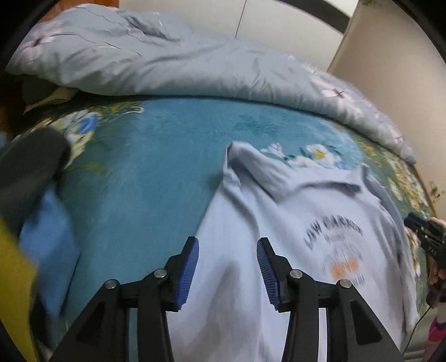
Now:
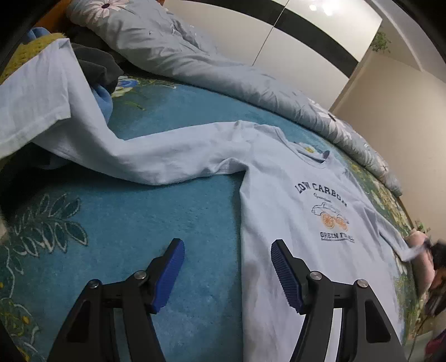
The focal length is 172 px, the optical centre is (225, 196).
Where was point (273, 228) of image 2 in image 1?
[271, 318]
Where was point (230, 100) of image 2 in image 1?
[213, 105]
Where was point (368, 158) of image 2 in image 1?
[381, 135]
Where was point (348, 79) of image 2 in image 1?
[342, 36]
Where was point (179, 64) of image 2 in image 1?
[140, 76]
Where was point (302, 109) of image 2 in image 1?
[303, 94]
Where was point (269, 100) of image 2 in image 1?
[262, 91]
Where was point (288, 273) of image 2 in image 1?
on the gripper
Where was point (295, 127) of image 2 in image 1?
[299, 118]
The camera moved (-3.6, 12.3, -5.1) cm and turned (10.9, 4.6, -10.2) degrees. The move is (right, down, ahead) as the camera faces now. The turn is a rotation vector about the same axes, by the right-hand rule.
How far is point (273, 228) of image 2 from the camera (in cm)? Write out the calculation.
Same point in image 1: (271, 318)
Lens distortion: too large to triangulate
Depth by eye ~ 16.5 cm
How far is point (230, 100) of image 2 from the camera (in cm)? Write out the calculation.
Same point in image 1: (213, 105)
Lens distortion: too large to triangulate
Depth by eye ~ 39.9 cm
